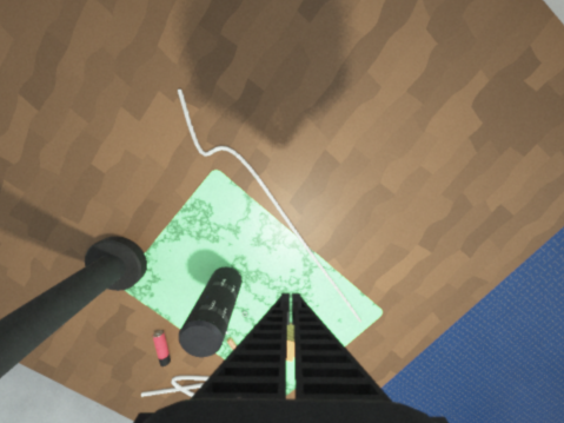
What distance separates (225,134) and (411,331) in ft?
1.543

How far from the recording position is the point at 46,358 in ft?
1.514

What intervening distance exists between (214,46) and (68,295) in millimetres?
361

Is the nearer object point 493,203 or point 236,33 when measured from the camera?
point 236,33

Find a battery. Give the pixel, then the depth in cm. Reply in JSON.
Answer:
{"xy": [161, 348], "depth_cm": 43.0}

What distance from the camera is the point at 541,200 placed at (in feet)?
1.189

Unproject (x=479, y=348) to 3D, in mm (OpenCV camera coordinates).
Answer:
(1033, 713, 1220)

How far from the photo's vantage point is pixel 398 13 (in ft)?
0.987

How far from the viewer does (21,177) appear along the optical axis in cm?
36.8

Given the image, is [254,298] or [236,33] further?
[254,298]

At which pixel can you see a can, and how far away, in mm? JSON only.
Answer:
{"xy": [211, 314], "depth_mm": 290}

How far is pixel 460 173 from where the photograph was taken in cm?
35.4

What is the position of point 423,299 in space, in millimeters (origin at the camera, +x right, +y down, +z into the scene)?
(250, 156, 414)

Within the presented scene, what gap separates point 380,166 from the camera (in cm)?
35.3

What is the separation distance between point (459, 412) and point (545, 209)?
162.4cm

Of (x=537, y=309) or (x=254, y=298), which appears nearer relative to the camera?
(x=254, y=298)

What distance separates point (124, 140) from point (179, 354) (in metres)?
0.389

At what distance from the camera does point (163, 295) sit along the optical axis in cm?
41.9

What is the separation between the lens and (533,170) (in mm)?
350
